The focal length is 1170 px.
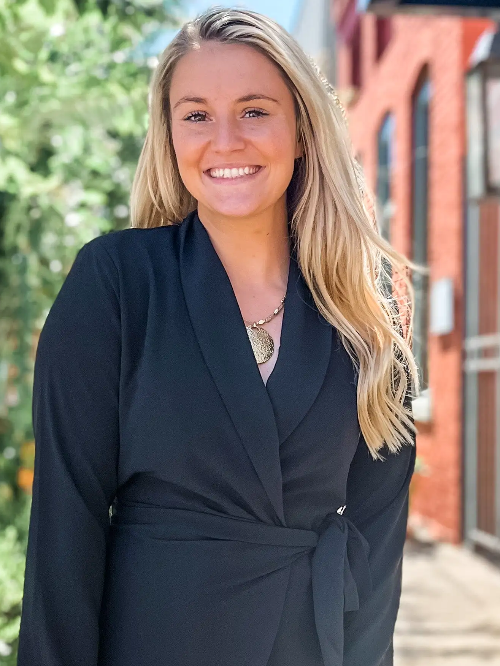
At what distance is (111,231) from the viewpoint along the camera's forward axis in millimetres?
1956

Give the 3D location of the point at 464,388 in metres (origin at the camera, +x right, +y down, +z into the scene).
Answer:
(1.84, 0.47, 9.95)

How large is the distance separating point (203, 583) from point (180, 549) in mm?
60

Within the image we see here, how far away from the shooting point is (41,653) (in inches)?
62.6

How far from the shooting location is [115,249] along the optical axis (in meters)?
1.75

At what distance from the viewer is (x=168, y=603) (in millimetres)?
1648

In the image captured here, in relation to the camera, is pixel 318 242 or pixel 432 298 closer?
pixel 318 242

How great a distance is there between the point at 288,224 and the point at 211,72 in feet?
0.93

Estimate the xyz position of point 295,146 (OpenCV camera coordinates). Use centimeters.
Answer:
(8, -30, 192)

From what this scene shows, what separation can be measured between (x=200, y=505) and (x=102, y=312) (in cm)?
31

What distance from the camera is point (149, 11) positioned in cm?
439

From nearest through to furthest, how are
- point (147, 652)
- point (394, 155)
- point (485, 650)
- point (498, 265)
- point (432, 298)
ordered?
point (147, 652)
point (485, 650)
point (498, 265)
point (432, 298)
point (394, 155)

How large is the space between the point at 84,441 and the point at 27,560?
18 cm

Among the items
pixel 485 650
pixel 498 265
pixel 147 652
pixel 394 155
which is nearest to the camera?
pixel 147 652

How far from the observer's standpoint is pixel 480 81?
5925mm

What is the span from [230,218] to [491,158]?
172 inches

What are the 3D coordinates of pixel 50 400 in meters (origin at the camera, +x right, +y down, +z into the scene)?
(-0.27, 0.09, 1.62)

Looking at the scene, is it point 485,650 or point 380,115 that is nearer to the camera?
point 485,650

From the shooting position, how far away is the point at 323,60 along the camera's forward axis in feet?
60.5

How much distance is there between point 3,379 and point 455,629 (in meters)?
3.01

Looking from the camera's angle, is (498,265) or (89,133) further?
(498,265)

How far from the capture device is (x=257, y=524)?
1689 millimetres

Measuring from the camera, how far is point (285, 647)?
66.9 inches
